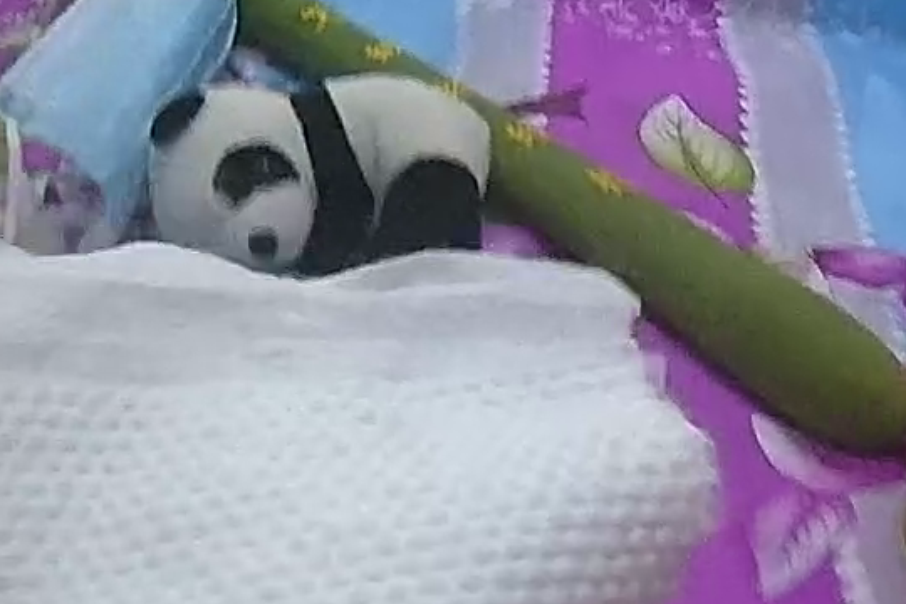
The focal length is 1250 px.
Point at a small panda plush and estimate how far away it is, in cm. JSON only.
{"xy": [314, 171], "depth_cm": 35.3}
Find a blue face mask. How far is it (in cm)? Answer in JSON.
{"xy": [130, 37], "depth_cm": 38.1}
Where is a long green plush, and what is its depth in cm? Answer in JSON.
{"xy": [683, 272], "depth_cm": 34.7}
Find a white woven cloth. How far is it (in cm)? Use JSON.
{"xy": [264, 524], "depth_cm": 14.0}
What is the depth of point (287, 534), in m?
0.138
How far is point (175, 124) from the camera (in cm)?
34.6
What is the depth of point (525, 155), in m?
0.386
